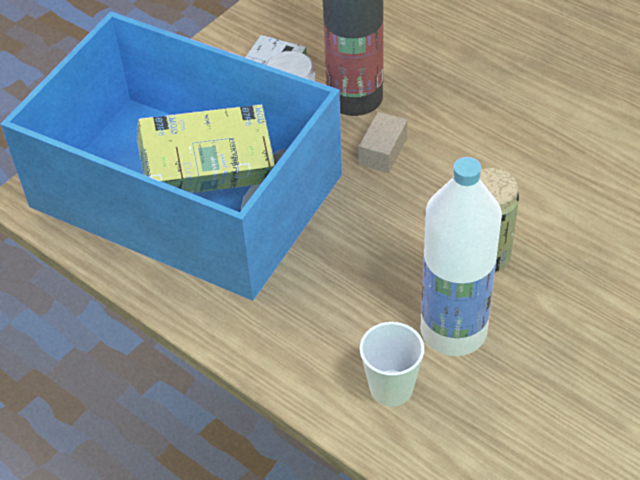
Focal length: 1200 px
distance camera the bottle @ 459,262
4.6 ft
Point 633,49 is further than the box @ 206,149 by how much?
0.9 ft
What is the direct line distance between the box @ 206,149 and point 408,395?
1.4 ft
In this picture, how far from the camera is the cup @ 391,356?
5.0 ft
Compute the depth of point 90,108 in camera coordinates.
5.9 ft
